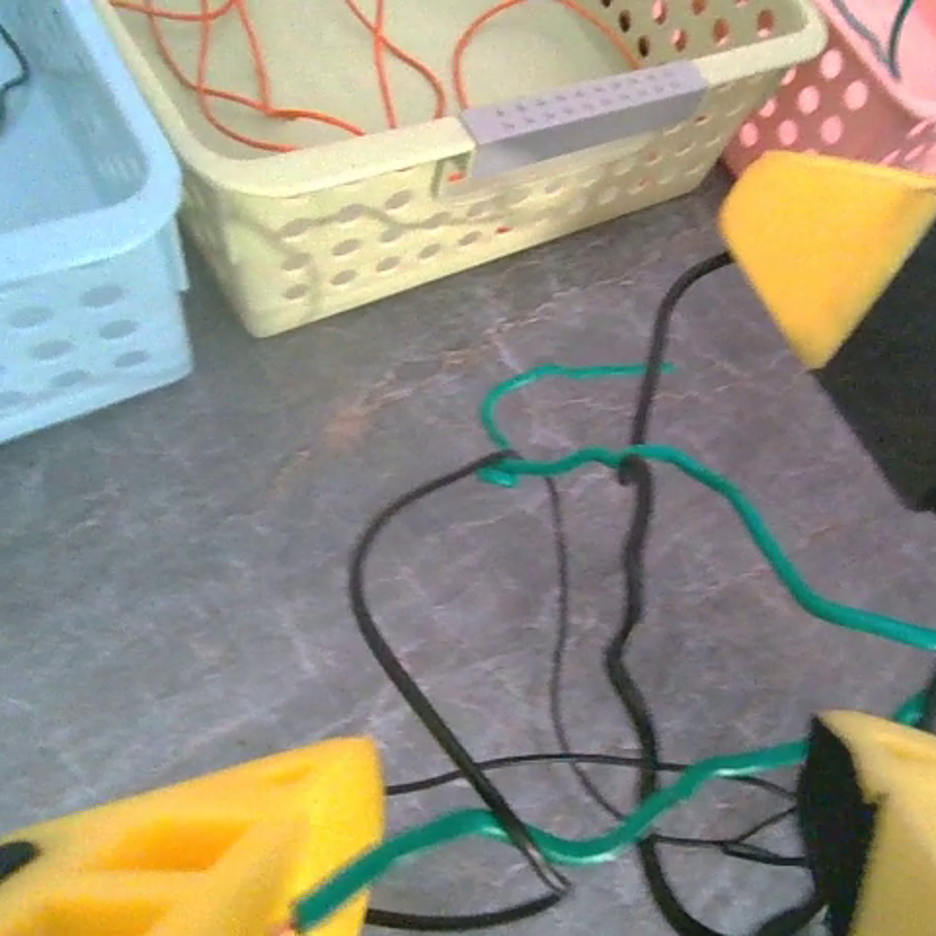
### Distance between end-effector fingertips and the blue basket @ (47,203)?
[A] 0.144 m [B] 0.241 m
[B] 0.241 m

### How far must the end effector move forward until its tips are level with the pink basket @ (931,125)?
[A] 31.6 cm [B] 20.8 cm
[B] 20.8 cm

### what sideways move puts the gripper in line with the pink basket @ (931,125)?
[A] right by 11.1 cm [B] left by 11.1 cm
[A] right by 11.1 cm

